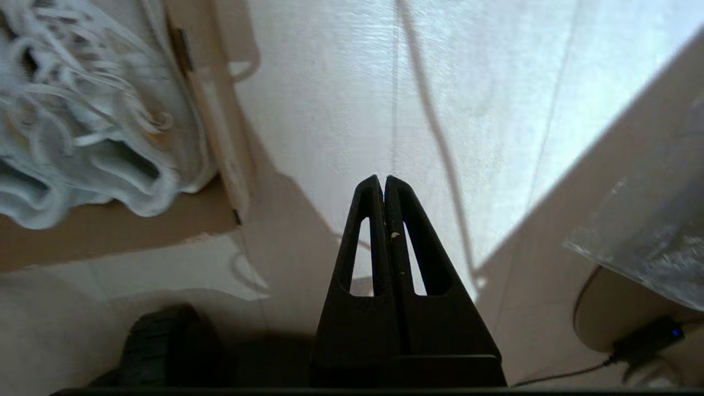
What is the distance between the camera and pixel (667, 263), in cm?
roughly 56.8 centimeters
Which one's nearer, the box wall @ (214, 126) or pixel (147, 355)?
the box wall @ (214, 126)
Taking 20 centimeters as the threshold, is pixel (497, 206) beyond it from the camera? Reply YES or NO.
YES
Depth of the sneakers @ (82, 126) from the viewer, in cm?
roughly 26.4 centimeters
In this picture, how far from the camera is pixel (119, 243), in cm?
roughly 31.3 centimeters
